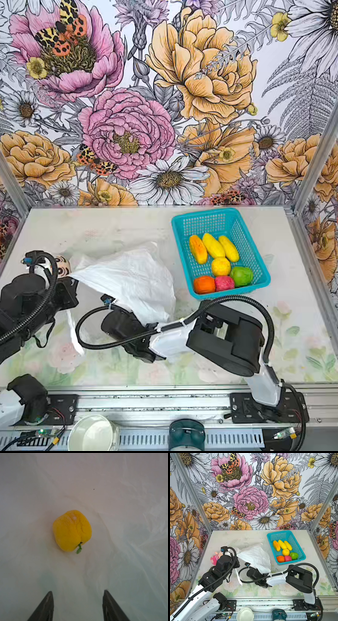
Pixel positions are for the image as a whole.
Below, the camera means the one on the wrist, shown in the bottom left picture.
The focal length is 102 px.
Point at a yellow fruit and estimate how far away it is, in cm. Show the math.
Position in the image: (72, 531)
Edge pixels: (55, 540), (87, 520)
Span in pixels = sqrt((87 - 55)^2 + (540 - 520)^2) = 38 px
Physical span: about 6.4 cm
Distance from the camera = focal length * physical span / span in pixels = 102 * 6.4 / 38 = 17.2 cm
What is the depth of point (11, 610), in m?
0.11
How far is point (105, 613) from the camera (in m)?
0.09
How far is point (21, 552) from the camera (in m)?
0.15
